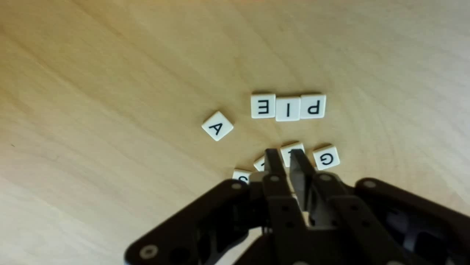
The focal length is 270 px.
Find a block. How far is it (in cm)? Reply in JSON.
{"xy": [217, 126], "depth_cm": 21.4}
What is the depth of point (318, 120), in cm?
21.4
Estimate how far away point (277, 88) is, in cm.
20.3
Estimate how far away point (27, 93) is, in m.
0.208
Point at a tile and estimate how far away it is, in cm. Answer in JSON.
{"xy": [312, 101], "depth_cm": 20.3}
